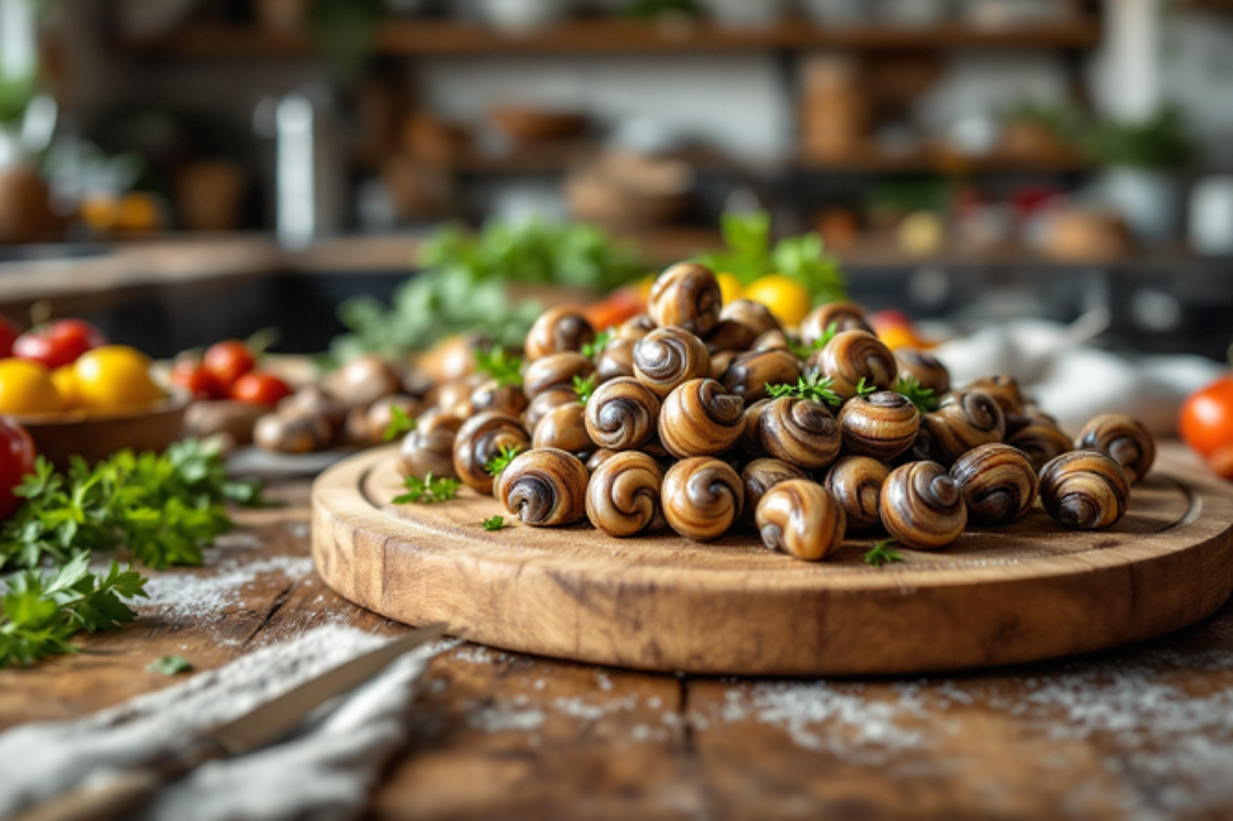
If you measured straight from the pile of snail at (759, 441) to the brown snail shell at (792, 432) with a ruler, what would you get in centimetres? 2.3 cm
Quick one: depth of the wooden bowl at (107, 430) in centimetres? 96.6 cm
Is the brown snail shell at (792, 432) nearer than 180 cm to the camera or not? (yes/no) Yes
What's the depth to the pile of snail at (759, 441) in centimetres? 77.6 cm
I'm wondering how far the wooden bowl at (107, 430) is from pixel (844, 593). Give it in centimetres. 41.2 cm
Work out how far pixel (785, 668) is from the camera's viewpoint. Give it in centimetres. 71.4 cm
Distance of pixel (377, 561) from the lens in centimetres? 78.1 cm
